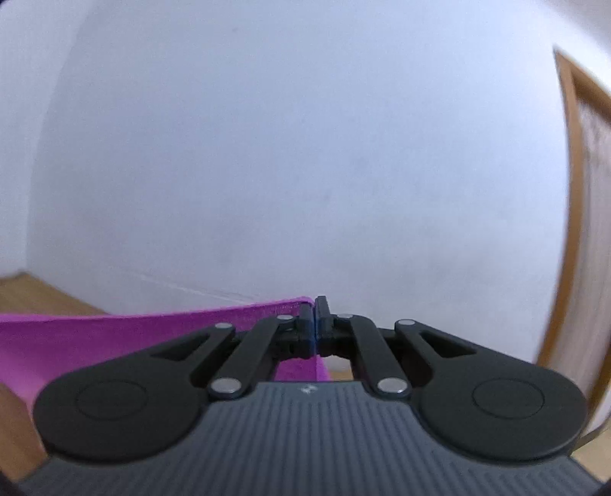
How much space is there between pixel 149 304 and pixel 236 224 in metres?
0.399

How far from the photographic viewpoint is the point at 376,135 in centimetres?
56.0

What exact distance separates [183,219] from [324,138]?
400 millimetres

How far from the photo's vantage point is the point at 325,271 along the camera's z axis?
2.177 ft

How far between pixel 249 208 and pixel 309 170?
6.49 inches

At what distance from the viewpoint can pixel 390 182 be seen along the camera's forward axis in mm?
586

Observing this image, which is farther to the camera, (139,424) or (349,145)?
(349,145)

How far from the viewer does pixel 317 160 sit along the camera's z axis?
1.941ft

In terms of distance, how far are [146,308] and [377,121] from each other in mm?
825

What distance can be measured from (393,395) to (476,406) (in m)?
0.020

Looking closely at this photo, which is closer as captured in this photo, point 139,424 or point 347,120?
point 139,424

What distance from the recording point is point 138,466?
34mm

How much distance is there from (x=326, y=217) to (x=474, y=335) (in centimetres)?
51.4

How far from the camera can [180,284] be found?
724 millimetres

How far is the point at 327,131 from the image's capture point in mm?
570

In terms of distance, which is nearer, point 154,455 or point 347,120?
point 154,455

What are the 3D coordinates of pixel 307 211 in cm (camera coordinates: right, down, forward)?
(-0.9, -11.3, 62.8)

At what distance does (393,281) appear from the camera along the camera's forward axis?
651mm

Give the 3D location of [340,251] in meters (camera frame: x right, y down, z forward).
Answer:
(0.067, -0.025, 0.645)

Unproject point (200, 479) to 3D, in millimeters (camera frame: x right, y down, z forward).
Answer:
(-19, 37, 35)

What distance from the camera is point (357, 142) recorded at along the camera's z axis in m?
0.570
